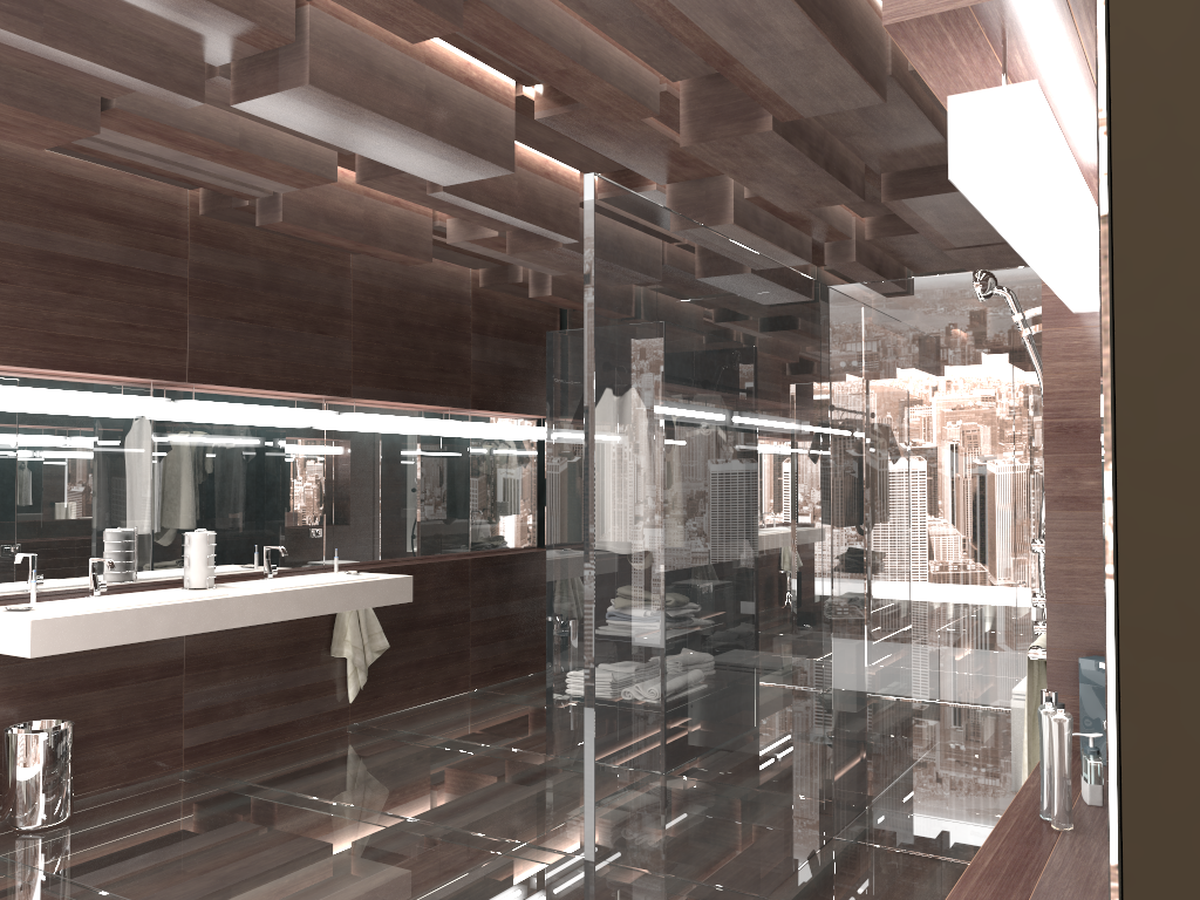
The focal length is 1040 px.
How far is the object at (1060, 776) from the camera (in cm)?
141.9
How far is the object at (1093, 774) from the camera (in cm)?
155.2
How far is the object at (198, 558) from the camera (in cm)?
461.0
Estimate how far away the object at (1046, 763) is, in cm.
146.0
